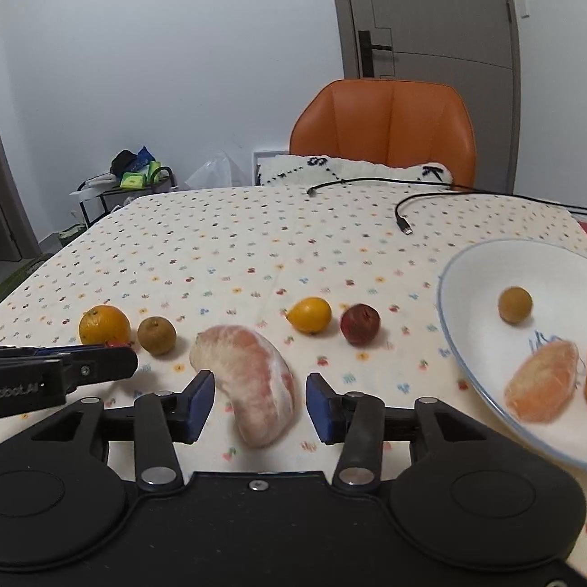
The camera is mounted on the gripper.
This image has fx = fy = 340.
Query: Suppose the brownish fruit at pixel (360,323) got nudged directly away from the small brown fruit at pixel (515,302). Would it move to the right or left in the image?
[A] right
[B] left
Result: B
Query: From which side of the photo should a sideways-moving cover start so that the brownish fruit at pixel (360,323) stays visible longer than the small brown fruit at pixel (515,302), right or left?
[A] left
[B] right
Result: B
